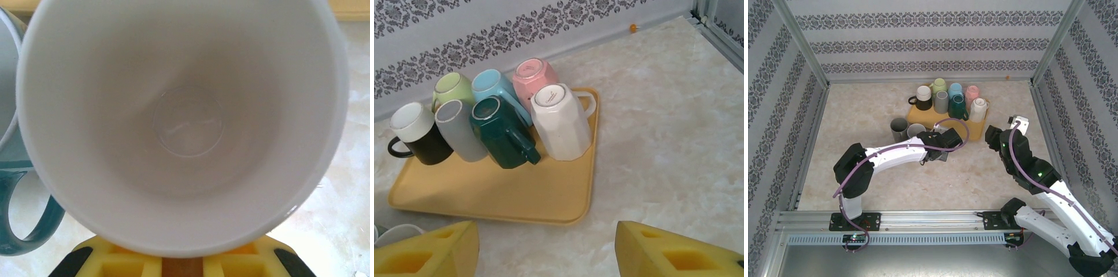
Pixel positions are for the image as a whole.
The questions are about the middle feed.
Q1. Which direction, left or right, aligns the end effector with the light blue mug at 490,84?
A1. left

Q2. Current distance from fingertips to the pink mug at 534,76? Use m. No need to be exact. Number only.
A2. 0.34

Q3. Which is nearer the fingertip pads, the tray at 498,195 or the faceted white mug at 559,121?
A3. faceted white mug

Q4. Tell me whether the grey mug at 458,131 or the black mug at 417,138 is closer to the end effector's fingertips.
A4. grey mug

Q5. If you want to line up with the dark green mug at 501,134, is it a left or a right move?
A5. left

